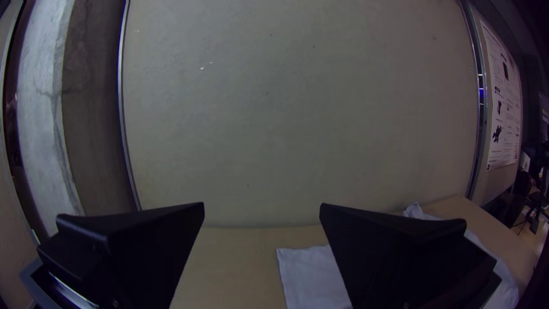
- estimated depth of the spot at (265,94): 49 cm
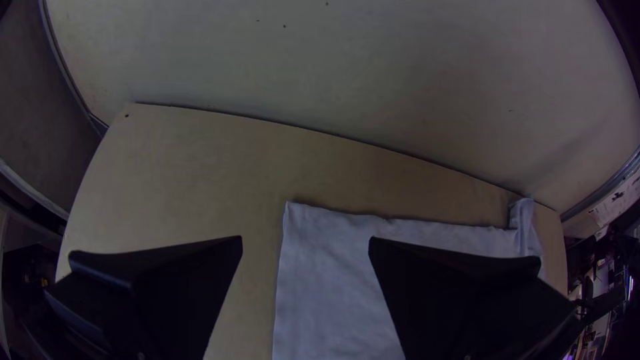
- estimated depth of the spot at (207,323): 7 cm
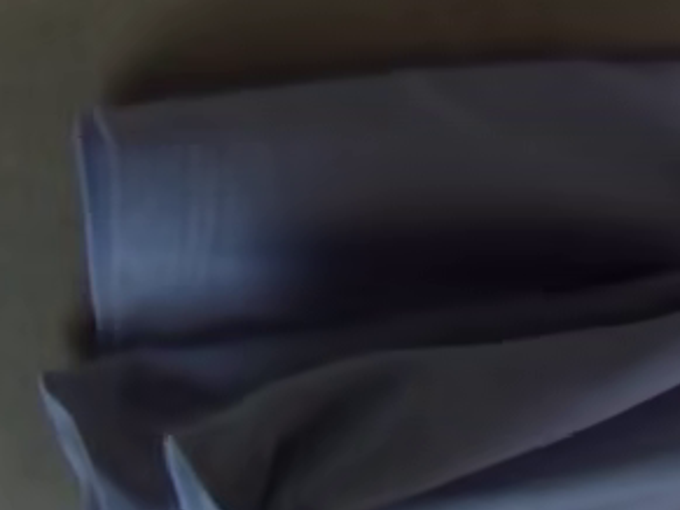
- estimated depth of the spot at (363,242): 17 cm
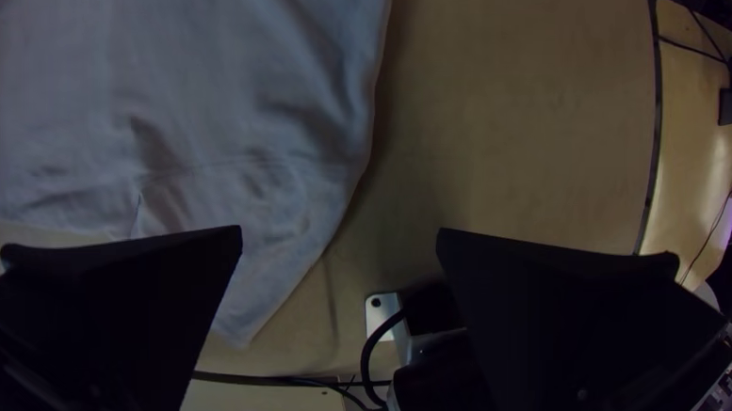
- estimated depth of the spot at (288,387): 31 cm
